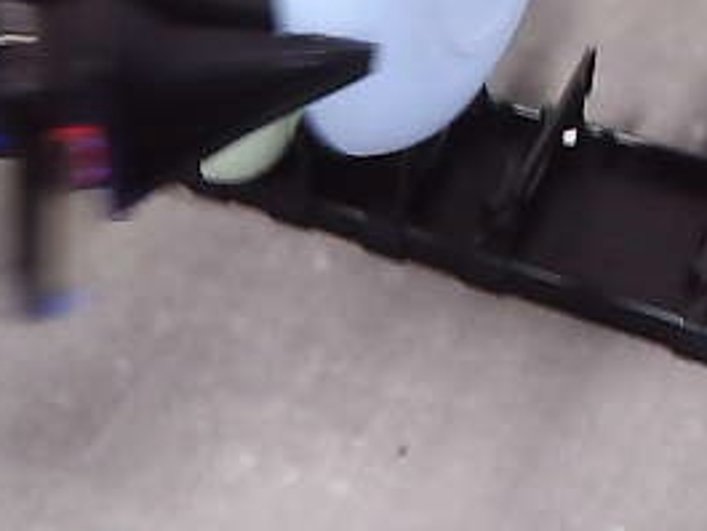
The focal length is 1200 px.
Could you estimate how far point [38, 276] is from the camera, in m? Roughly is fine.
0.36m
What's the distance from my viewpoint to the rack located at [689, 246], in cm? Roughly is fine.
61cm
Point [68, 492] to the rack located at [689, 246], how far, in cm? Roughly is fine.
33cm
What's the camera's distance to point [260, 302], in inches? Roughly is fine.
25in
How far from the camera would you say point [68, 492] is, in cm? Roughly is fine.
57cm
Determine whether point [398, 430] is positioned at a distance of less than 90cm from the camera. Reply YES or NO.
YES
